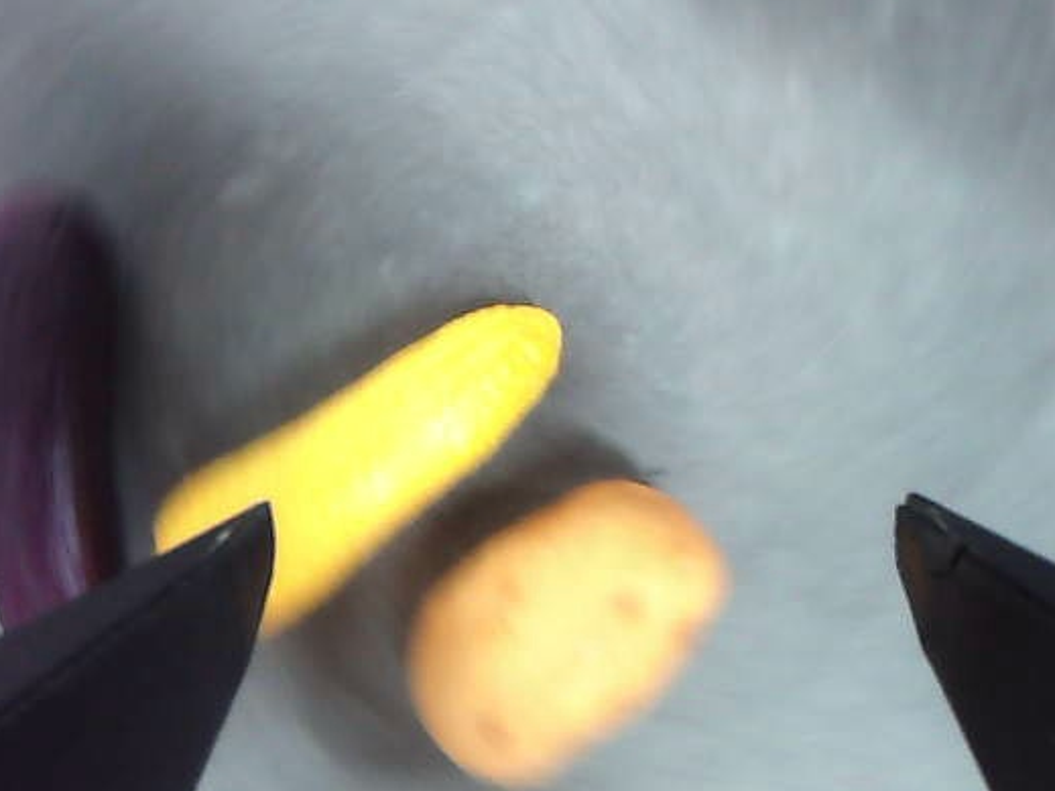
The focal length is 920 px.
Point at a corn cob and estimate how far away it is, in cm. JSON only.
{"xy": [381, 444], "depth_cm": 26.8}
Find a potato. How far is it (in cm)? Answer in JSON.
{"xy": [564, 627], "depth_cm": 24.1}
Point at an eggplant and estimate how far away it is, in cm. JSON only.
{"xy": [35, 391], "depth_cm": 26.6}
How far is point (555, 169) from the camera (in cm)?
32.8
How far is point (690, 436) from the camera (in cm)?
31.0
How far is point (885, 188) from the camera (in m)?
0.334
